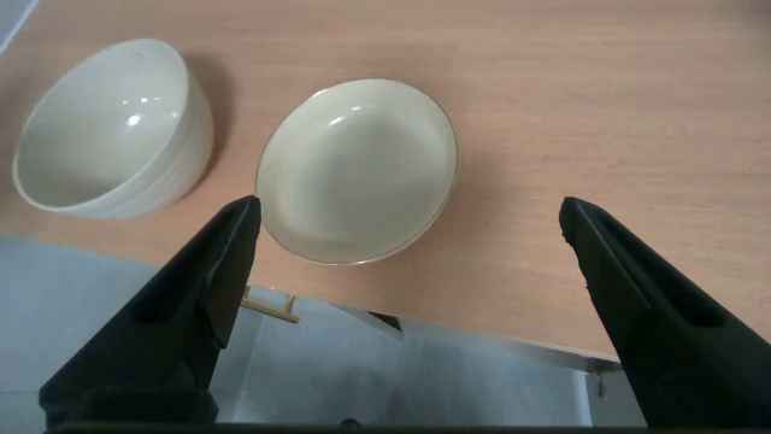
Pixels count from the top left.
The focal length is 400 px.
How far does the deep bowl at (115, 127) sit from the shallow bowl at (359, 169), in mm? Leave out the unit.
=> 215
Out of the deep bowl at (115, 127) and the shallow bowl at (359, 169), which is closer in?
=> shallow bowl
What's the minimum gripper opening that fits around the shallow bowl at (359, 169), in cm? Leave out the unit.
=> 13.3
